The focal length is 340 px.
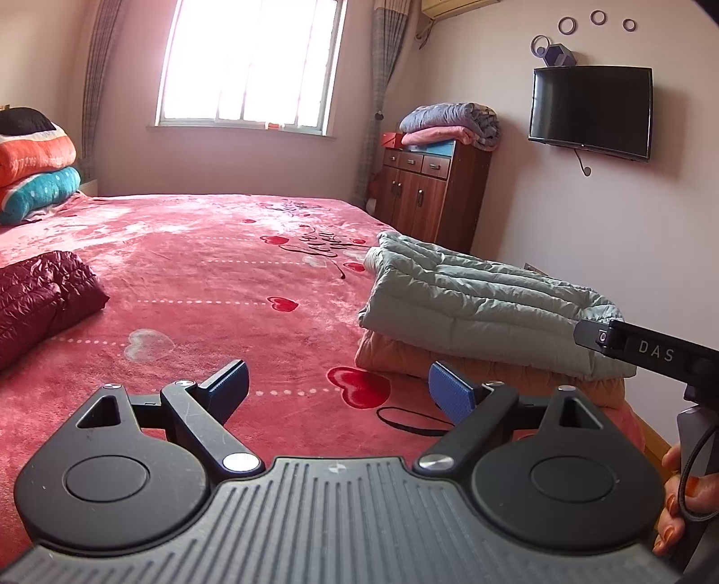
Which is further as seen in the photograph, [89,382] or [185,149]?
[185,149]

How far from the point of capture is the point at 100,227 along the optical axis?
935mm

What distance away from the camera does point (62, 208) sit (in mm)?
1129

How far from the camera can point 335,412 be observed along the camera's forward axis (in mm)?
305

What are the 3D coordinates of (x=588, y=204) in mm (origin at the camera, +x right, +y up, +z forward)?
(1032, 352, 1087)

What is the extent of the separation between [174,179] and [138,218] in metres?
1.33

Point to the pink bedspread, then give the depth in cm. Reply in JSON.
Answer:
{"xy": [202, 270], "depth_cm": 70.3}

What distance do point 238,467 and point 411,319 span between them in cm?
27.4

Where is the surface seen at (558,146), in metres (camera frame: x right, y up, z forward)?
(0.997, 0.651, 1.196)

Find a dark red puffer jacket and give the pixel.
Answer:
[40,297]

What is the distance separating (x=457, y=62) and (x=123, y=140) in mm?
2424

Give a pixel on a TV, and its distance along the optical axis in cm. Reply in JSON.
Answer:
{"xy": [591, 110], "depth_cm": 92.0}

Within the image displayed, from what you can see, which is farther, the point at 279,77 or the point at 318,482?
the point at 279,77

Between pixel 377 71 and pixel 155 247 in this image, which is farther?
pixel 377 71

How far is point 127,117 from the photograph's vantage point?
1.84 meters

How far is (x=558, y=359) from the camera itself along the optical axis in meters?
0.29

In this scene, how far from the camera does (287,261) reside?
81.6 centimetres

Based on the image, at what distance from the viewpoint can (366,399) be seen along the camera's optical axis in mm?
327

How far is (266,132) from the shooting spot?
224.9 cm

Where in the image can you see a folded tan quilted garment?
(472, 364)

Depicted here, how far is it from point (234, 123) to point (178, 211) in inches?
52.68

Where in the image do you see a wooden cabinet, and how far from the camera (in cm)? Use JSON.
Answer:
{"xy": [431, 193], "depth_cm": 180.3}

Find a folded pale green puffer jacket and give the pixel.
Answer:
(476, 301)
